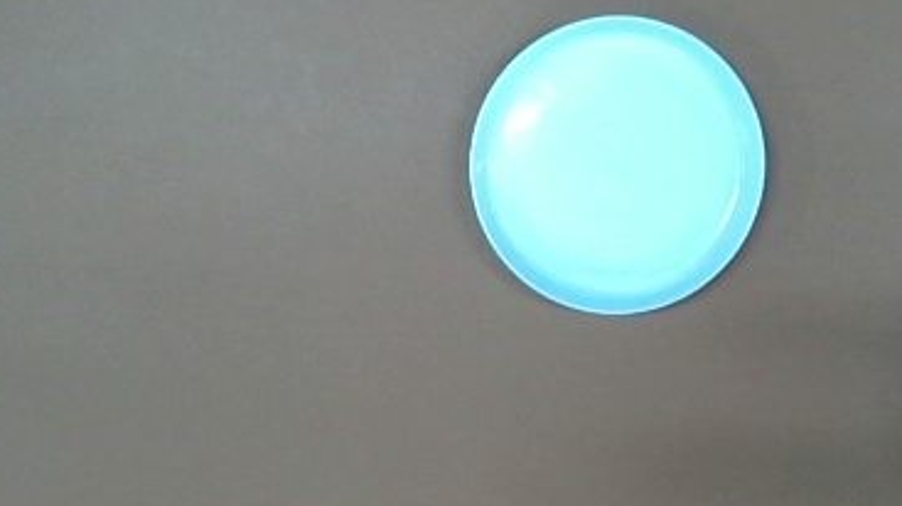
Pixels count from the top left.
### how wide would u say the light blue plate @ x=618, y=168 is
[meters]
0.186

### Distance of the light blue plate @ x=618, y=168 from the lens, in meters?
0.607

